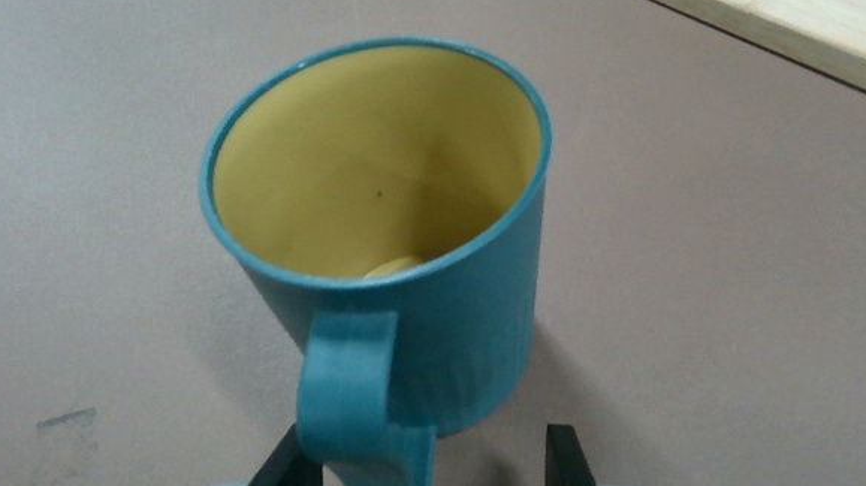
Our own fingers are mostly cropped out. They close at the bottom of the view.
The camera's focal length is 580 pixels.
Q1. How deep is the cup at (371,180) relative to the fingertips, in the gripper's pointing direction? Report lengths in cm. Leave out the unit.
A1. 3

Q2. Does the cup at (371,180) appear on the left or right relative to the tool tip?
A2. left

